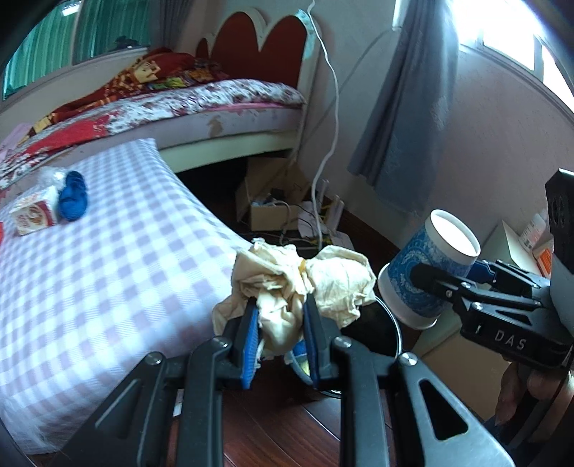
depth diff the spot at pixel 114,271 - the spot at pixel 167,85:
-76cm
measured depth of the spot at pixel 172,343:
14cm
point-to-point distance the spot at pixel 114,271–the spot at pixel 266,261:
16cm
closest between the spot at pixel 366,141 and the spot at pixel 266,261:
the spot at pixel 266,261
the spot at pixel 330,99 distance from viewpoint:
78cm
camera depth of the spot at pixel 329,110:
81cm
